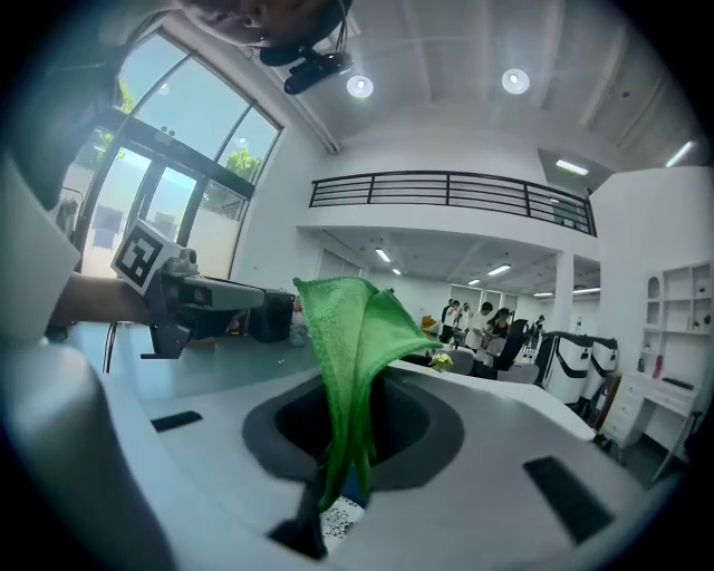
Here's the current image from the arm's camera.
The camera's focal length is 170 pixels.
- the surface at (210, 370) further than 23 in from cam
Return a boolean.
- True
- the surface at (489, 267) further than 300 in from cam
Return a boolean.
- False
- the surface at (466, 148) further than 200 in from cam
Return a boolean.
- False
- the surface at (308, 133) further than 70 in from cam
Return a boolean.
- True
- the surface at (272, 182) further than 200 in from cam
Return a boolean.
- False
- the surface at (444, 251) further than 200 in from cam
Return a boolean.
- False
